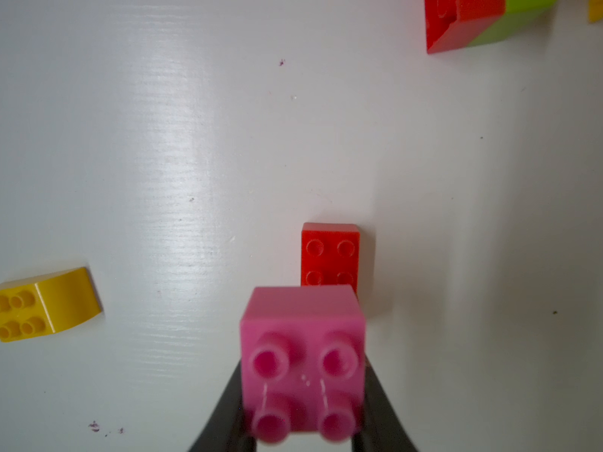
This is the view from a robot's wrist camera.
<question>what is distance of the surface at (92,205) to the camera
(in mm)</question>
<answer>153</answer>
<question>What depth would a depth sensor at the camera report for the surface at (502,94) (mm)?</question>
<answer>134</answer>
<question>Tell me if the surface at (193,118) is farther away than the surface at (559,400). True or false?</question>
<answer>false</answer>
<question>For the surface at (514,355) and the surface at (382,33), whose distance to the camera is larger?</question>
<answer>surface at (514,355)</answer>
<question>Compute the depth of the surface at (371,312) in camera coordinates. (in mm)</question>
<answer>161</answer>
